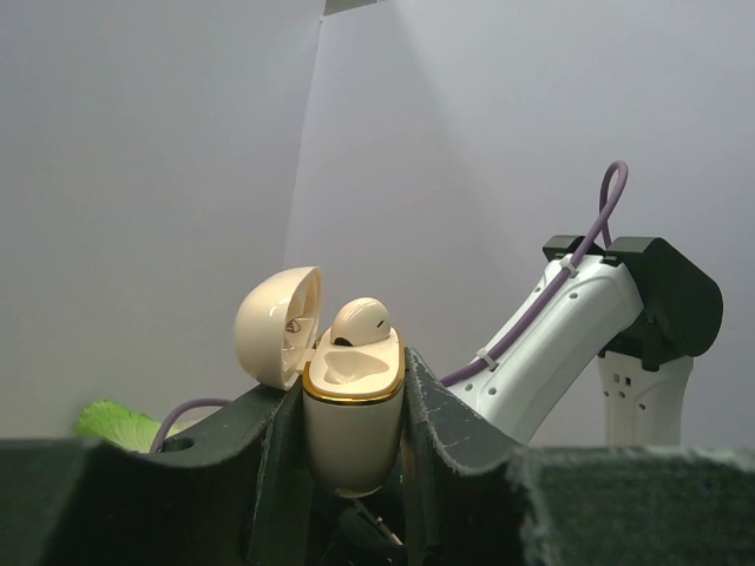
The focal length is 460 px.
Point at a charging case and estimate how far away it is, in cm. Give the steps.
Position in the image: (352, 383)
Edges: (272, 277), (394, 462)
Size in the image = sqrt((394 - 272)^2 + (462 - 277)^2) = 222 px
Physical size: about 5.5 cm
Depth = focal length * physical size / size in the image = 460 * 5.5 / 222 = 11.4 cm
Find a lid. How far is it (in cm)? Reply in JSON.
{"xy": [278, 315], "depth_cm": 10.3}
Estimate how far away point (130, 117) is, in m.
0.711
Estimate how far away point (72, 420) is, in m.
0.712
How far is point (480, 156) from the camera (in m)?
0.845
